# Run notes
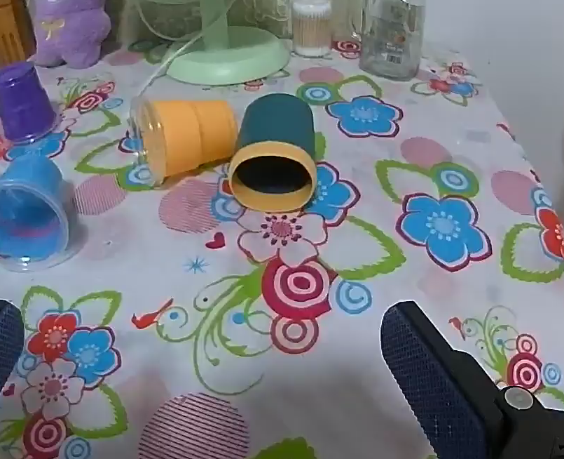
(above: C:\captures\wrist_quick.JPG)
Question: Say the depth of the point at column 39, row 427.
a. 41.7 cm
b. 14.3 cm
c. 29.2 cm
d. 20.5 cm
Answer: d

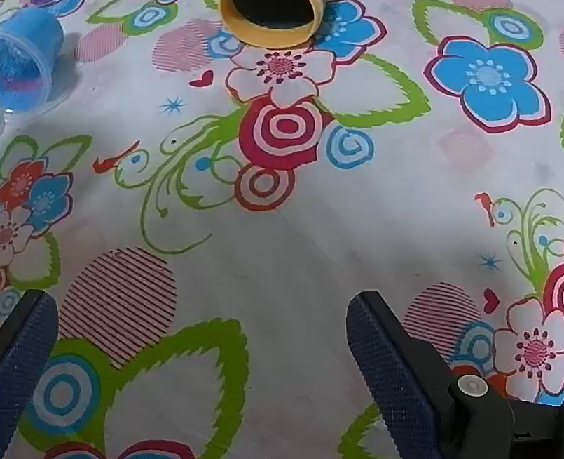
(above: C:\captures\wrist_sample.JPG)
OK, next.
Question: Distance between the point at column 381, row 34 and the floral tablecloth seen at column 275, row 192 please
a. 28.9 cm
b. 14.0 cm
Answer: b

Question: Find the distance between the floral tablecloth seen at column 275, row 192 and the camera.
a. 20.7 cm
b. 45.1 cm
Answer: a

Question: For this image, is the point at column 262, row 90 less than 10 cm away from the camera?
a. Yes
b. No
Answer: b

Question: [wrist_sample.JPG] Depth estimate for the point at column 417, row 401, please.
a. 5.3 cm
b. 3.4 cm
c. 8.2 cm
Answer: c

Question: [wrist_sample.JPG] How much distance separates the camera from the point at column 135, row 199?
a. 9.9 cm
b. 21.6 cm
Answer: b

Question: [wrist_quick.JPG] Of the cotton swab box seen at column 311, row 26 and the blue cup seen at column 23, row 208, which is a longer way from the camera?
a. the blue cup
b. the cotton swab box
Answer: b

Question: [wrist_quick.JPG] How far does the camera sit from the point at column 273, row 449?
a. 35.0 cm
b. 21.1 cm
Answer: b

